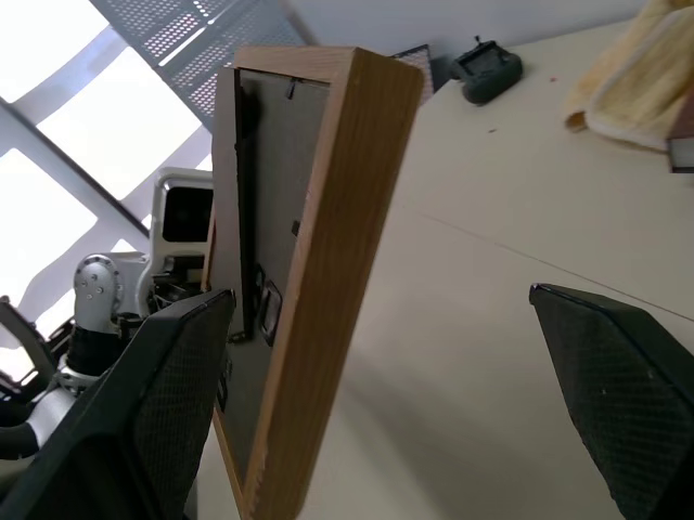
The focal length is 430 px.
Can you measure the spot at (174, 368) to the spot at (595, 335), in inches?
2.9 in
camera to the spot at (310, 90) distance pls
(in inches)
4.1 in
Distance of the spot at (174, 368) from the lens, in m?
0.068 m
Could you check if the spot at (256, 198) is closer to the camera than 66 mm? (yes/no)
no
